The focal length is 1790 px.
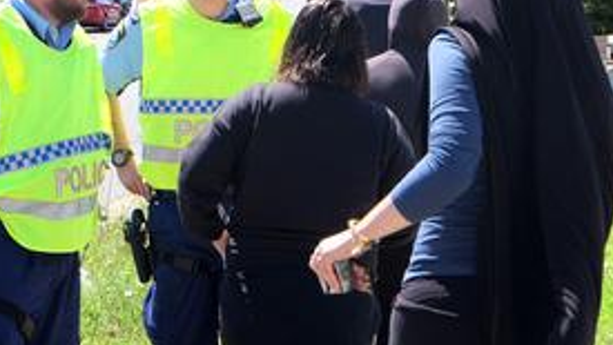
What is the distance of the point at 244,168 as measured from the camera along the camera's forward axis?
4.94m

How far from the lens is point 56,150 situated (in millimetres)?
5232

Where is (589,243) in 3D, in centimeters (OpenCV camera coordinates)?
(62, 16, 400)

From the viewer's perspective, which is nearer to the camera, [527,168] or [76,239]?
[527,168]

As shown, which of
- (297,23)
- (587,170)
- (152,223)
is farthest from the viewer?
(152,223)

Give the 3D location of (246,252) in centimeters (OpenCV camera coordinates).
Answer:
(-17, 22, 498)

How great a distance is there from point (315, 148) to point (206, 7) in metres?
1.43

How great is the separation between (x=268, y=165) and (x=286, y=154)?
0.06 meters

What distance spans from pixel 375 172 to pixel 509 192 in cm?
96

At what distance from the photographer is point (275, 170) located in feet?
16.1

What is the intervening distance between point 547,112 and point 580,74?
11 centimetres

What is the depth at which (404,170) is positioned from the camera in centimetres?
511

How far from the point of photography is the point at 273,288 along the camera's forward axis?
4.93 metres

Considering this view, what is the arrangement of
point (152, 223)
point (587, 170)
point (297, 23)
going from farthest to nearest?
point (152, 223) → point (297, 23) → point (587, 170)

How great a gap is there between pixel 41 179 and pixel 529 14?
70.1 inches

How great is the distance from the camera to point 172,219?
19.8 feet

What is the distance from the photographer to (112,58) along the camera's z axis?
632 cm

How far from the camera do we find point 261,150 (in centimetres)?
490

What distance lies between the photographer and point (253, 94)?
4.96 m

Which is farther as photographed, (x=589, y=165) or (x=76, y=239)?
(x=76, y=239)

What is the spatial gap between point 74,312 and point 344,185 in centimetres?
101

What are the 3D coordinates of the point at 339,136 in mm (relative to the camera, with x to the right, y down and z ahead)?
(91, -98, 4924)

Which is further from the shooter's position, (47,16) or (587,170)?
(47,16)
